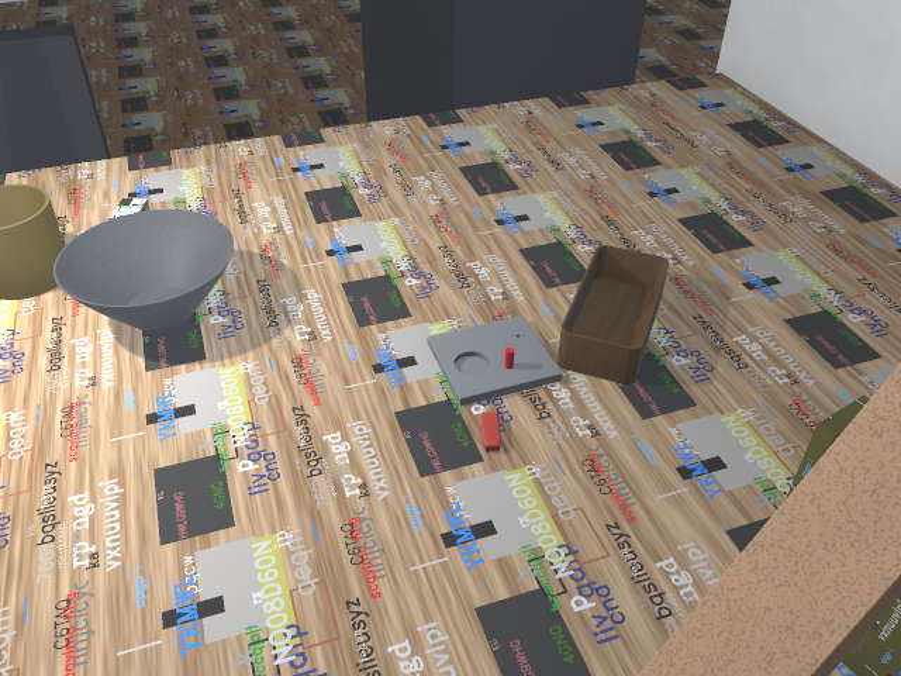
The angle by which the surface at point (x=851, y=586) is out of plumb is 44°.
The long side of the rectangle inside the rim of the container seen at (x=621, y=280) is 137 mm.
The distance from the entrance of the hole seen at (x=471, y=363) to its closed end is 5 mm.
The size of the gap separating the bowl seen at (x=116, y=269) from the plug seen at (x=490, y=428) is 251 mm.
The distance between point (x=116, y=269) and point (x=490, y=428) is 384 mm.
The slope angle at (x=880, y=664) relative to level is 90°.
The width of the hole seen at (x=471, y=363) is 30 mm.
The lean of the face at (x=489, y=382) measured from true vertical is 89°.
